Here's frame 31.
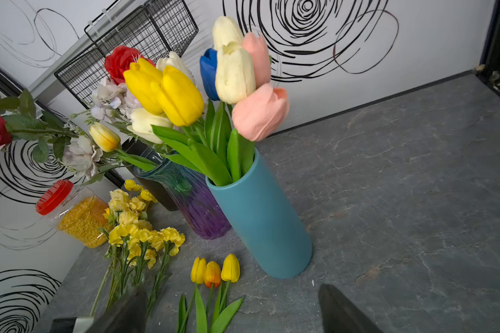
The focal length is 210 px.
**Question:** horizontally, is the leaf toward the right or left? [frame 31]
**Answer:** Left

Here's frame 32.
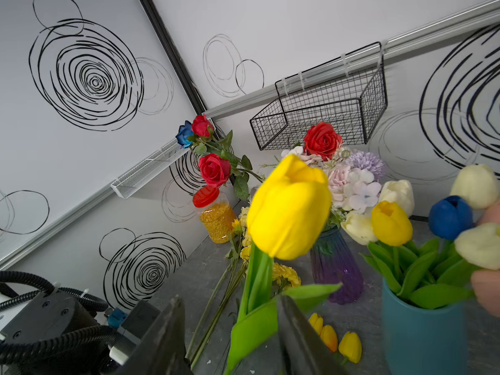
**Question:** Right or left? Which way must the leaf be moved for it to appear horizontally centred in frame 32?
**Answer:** Left

